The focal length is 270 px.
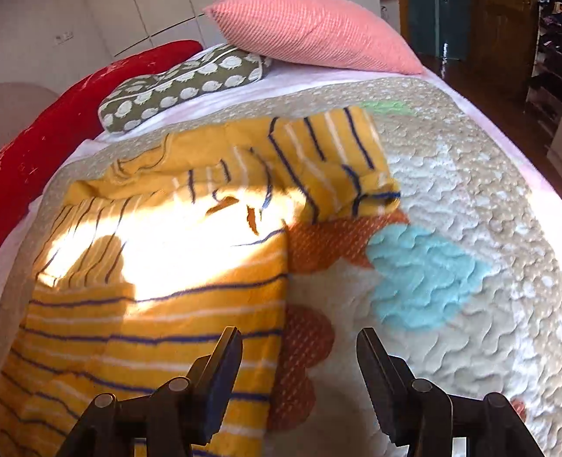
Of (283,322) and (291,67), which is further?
(291,67)

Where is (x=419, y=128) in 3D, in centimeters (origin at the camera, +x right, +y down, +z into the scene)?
(17.5, -13.5, 29.7)

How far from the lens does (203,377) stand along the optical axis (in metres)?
0.075

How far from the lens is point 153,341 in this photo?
190 millimetres

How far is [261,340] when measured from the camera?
0.171 metres

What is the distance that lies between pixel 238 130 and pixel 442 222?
0.797 feet

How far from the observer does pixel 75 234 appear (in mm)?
293

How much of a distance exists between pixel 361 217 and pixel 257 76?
46.5 centimetres

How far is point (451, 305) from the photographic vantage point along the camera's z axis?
162 millimetres

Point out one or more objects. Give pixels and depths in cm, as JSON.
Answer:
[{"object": "bedspread", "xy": [456, 346], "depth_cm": 14.4}, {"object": "sweater", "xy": [160, 293], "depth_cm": 22.1}]

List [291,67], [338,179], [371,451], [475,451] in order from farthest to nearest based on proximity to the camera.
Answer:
1. [291,67]
2. [338,179]
3. [371,451]
4. [475,451]

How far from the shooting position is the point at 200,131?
1.109 ft

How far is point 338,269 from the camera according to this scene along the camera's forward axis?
0.674 feet

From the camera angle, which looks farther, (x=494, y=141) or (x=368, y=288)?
(x=494, y=141)

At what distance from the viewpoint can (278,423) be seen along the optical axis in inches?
5.55

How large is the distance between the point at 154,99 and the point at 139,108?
4.1 centimetres

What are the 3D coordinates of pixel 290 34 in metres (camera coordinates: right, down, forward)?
(0.008, -0.320, 0.354)

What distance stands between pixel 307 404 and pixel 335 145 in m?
0.220
